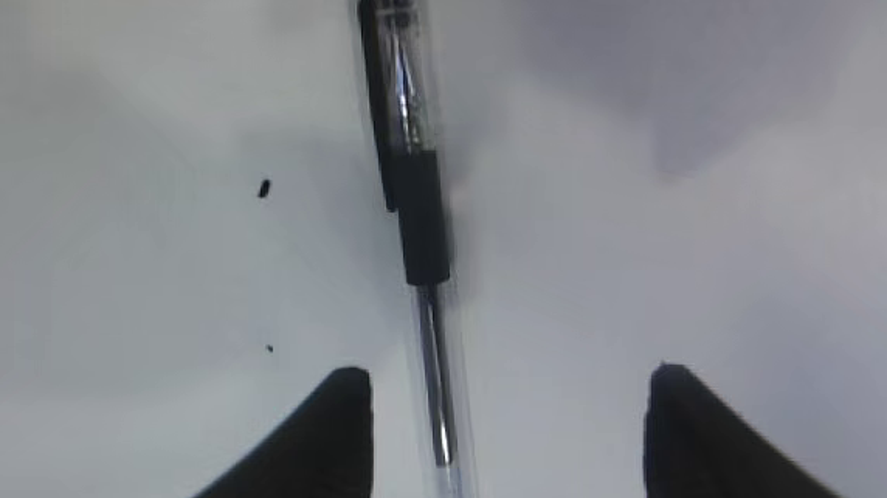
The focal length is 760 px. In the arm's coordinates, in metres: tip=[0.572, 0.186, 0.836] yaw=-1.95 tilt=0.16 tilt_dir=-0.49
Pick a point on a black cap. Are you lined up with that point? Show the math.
Black cap: pixel (414, 261)
Spot straight below the gripper: (503, 304)
Offset right in the image ~ -0.020 m
Offset up in the image ~ 0.012 m
Image right, in the arm's axes = (cos(yaw), sin(yaw)) = (cos(-1.95), sin(-1.95)) = (-0.370, -0.929)
Image up, in the arm's axes = (-sin(yaw), cos(yaw)) = (0.929, -0.370)
Move = offset right * image right + offset up * image up = -0.020 * (-0.370, -0.929) + 0.012 * (0.929, -0.370) = (0.019, 0.014) m
Target = tip + move = (0.572, 0.186) + (0.019, 0.014) = (0.591, 0.200) m
Length of the move = sqrt(0.019**2 + 0.014**2) = 0.024 m
Lined up (within 0.02 m)? 0.024 >= 0.02, so no
